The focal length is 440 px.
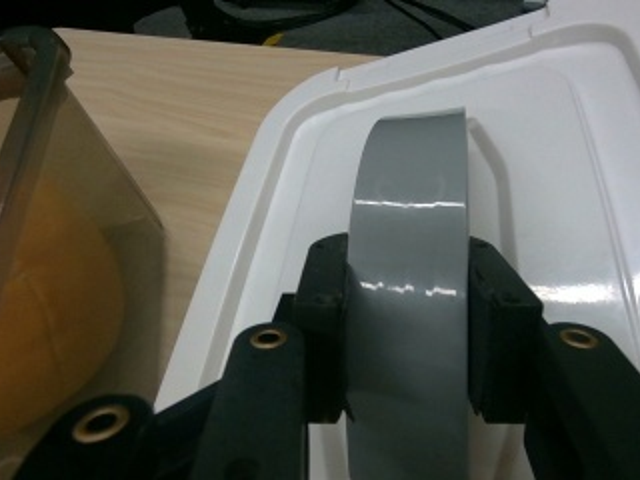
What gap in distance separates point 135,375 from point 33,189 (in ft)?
0.415

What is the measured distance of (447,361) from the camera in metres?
0.080

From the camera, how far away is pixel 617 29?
161 millimetres

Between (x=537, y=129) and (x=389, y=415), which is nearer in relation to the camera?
(x=389, y=415)

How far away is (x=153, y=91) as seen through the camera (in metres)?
0.413

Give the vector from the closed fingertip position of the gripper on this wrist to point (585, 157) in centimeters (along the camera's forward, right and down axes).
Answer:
(3.5, 7.5, -3.6)

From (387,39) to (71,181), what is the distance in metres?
1.478

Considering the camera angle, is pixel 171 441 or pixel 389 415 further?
pixel 389 415

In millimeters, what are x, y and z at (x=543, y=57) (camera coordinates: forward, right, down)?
(177, 95, -78)

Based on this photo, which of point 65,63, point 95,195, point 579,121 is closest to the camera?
point 579,121

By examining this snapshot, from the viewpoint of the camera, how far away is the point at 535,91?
171 mm

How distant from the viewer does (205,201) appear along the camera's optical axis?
1.035 feet

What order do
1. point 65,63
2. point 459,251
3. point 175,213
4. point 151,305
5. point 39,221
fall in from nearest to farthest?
1. point 459,251
2. point 39,221
3. point 65,63
4. point 151,305
5. point 175,213

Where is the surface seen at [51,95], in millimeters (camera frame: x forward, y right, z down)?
(189, -110, -60)

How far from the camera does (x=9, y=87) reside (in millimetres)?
244

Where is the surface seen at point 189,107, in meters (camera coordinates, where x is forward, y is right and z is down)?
(0.386, -0.112, -0.115)

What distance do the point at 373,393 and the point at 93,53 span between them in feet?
1.711

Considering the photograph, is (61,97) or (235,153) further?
(235,153)

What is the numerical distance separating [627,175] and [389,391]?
0.353 ft

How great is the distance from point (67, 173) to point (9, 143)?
4.5cm

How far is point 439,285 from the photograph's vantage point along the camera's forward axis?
84 mm

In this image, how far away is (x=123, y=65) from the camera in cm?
45.3

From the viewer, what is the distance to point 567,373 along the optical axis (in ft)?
0.190

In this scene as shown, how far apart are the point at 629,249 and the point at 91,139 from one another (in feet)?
0.816

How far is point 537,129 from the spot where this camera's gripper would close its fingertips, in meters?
0.098

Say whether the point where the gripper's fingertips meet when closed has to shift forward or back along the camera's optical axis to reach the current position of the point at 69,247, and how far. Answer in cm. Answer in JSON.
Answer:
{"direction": "forward", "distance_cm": 8.7}

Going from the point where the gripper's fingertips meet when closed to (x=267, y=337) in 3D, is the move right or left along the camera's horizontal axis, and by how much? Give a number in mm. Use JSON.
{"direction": "left", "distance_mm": 28}
